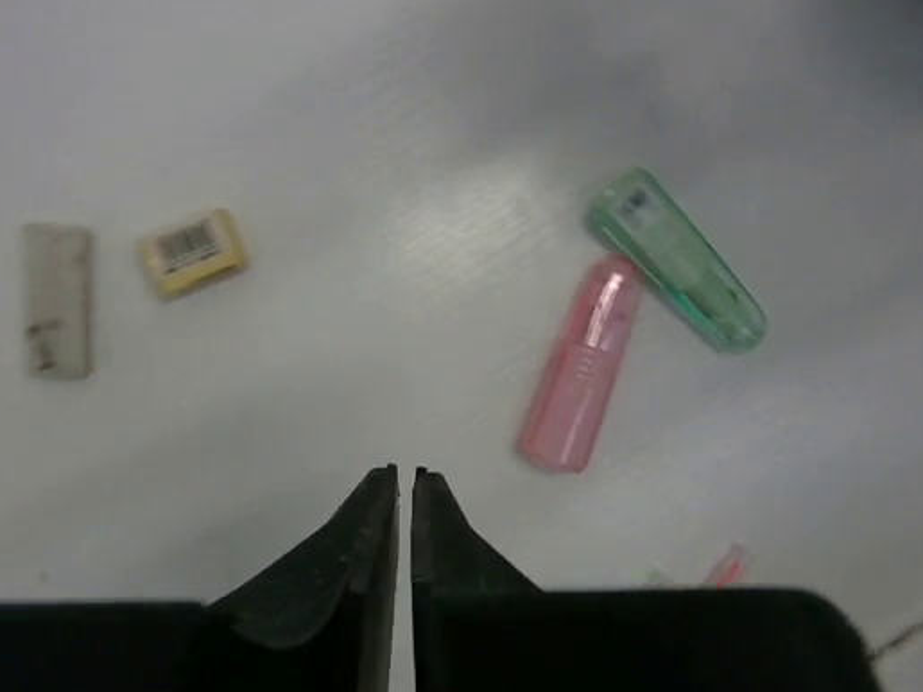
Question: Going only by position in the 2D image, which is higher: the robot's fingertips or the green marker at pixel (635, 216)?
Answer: the green marker at pixel (635, 216)

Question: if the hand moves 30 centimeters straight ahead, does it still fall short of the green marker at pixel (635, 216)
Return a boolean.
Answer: false

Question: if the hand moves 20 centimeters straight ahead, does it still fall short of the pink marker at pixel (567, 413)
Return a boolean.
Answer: false

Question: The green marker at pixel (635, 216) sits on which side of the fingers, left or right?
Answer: right

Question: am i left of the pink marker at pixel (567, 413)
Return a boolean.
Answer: true

